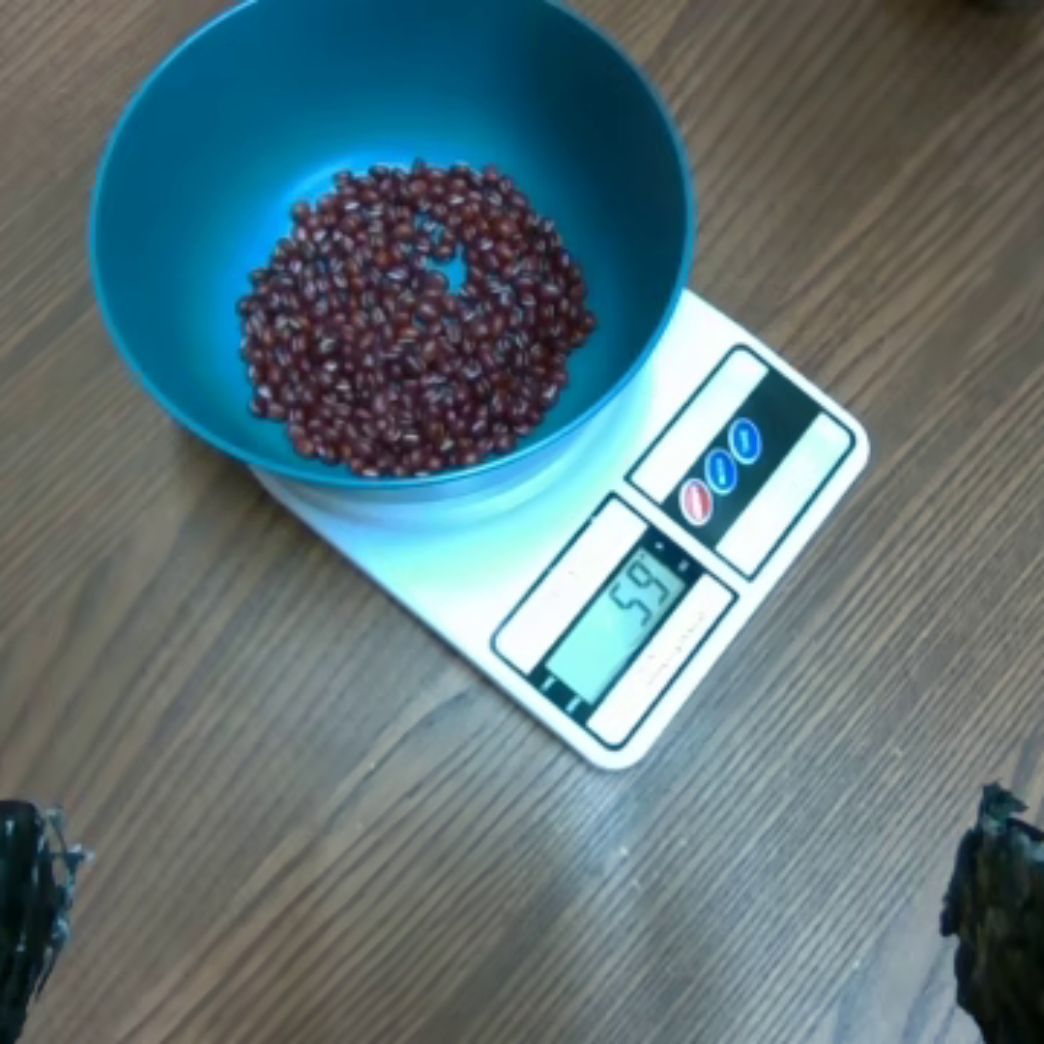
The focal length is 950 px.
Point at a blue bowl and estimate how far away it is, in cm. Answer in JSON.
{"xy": [317, 88], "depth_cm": 30.6}
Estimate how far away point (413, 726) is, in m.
0.318
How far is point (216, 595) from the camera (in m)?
0.331
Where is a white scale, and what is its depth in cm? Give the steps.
Location: (587, 564)
Endpoints: (437, 630), (708, 309)
Apparent size = √((708 - 437)² + (630 - 309)²) = 420 px
Real size ≈ 14.9 cm
Distance = focal length × real size / apparent size = 950 × 14.9 / 420 = 33.7 cm
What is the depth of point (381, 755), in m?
0.315
